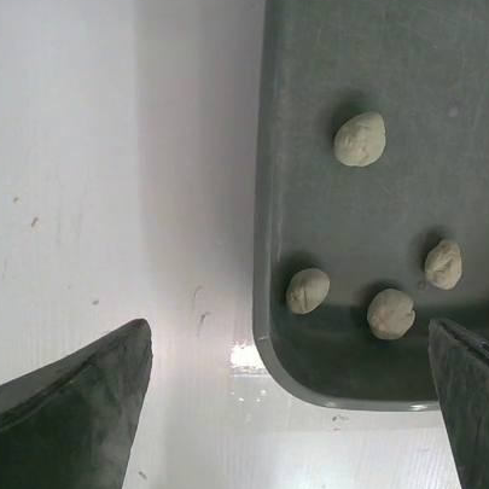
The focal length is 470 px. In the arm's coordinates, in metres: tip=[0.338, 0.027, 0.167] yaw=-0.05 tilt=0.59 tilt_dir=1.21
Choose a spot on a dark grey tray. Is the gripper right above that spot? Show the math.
Dark grey tray: at (483, 75)
Where the gripper would land: (253, 253)
Error right in the picture ≈ 0.155 m
Error up in the picture ≈ 0.089 m
Picture right, in the arm's axes = (cos(yaw), sin(yaw)) = (cos(-0.05), sin(-0.05)) = (0.999, -0.050)
Picture up, in the arm's axes = (-sin(yaw), cos(yaw)) = (0.050, 0.999)
Move = error right · picture right + error up · picture up = 0.155 · (0.999, -0.050) + 0.089 · (0.050, 0.999) = (0.159, 0.081) m
Target = tip + move = (0.338, 0.027) + (0.159, 0.081) = (0.497, 0.108) m
Length of the move = √(0.159² + 0.081²) = 0.178 m
Lined up (within 0.02 m)? 0.178 ≥ 0.02, so no
